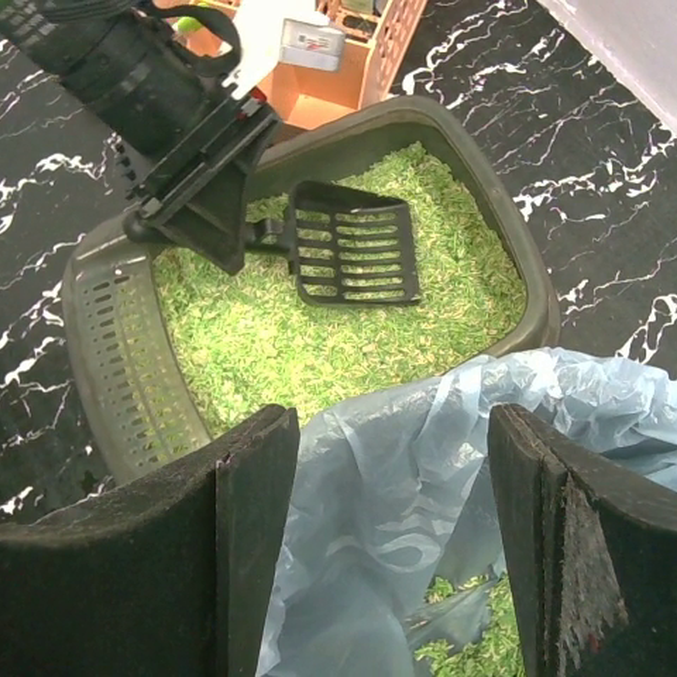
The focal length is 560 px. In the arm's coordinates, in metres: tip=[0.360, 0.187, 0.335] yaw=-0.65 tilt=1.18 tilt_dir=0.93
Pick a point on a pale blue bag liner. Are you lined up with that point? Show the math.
Pale blue bag liner: at (418, 480)
Spot straight below the gripper: (380, 431)
Error right in the image ≈ 0.013 m
Error up in the image ≈ -0.015 m
Image right, in the arm's axes = (cos(yaw), sin(yaw)) = (cos(-0.65), sin(-0.65)) = (0.796, -0.605)
Image up, in the arm's axes = (-sin(yaw), cos(yaw)) = (0.605, 0.796)
Move = error right * image right + error up * image up = 0.013 * (0.796, -0.605) + (-0.015) * (0.605, 0.796) = (0.001, -0.020) m
Goal = tip + move = (0.360, 0.187) + (0.001, -0.020) = (0.361, 0.167) m
Length of the move = sqrt(0.001^2 + (-0.020)^2) = 0.02002 m
Lined up (within 0.02 m)? 0.02002 >= 0.02, so no
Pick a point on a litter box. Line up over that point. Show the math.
Litter box: at (100, 353)
Spot straight below the gripper: (380, 431)
Error right in the image ≈ -0.213 m
Error up in the image ≈ 0.085 m
Image right, in the arm's axes = (cos(yaw), sin(yaw)) = (cos(-0.65), sin(-0.65)) = (0.796, -0.605)
Image up, in the arm's axes = (-sin(yaw), cos(yaw)) = (0.605, 0.796)
Move = error right * image right + error up * image up = -0.213 * (0.796, -0.605) + 0.085 * (0.605, 0.796) = (-0.118, 0.197) m
Goal = tip + move = (0.360, 0.187) + (-0.118, 0.197) = (0.242, 0.384) m
Length of the move = sqrt((-0.118)^2 + 0.197^2) = 0.230 m
Lined up already (within 0.02 m)? 0.230 >= 0.02, so no
